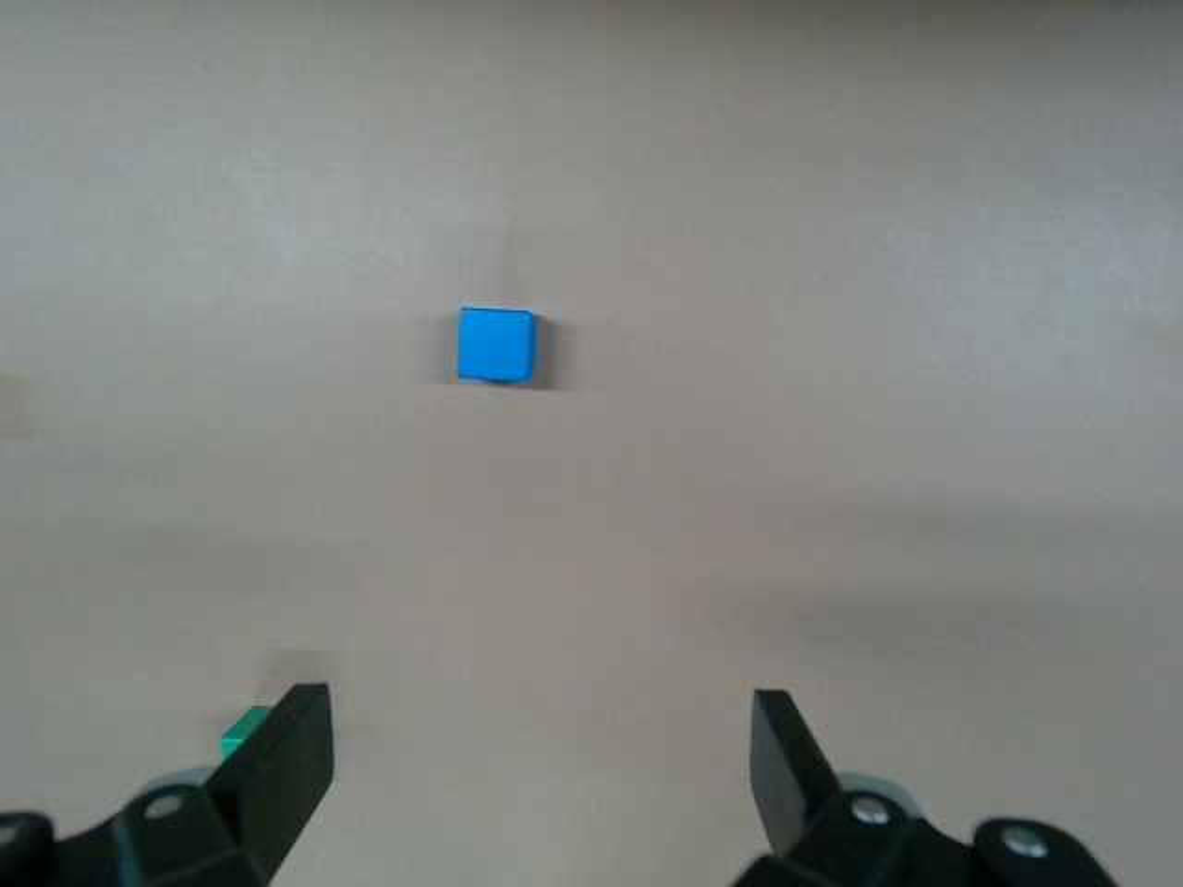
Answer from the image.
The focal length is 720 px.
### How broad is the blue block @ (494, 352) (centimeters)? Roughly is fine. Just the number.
5

